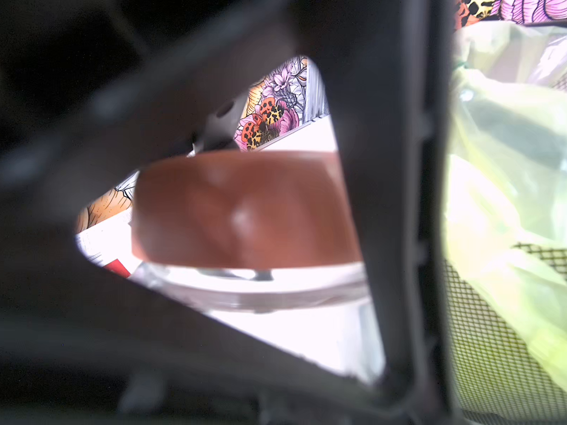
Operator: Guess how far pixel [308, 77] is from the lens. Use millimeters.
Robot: 660 mm
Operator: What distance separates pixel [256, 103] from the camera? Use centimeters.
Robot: 59.7 cm
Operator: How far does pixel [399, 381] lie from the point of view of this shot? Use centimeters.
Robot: 5.9 cm
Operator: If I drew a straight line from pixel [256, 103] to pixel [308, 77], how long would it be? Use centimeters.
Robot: 17.4 cm
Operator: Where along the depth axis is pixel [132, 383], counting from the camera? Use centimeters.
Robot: 3.5 cm
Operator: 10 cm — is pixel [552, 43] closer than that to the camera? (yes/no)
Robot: No
